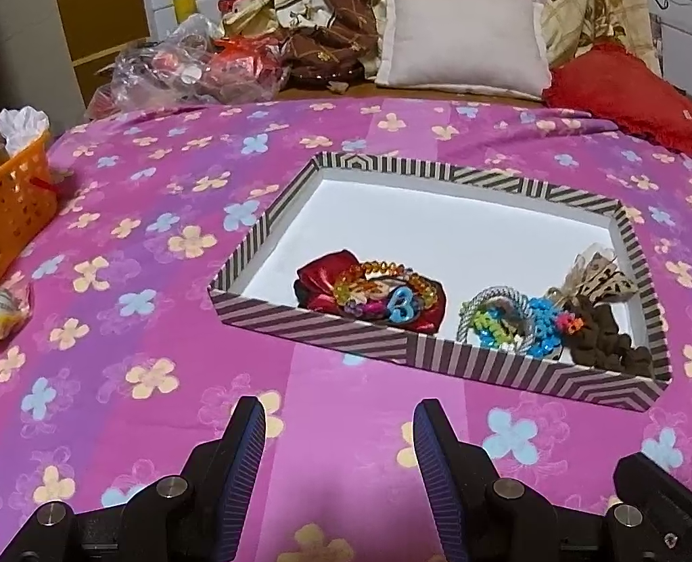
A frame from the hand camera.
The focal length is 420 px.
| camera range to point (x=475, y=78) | 82 centimetres. |
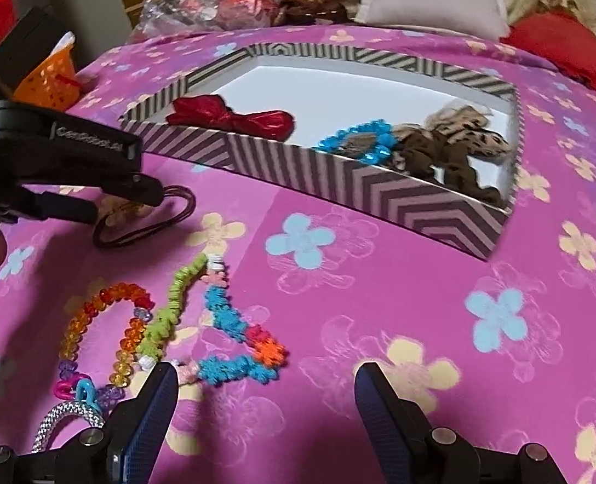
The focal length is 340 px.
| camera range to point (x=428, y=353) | 14 centimetres. |
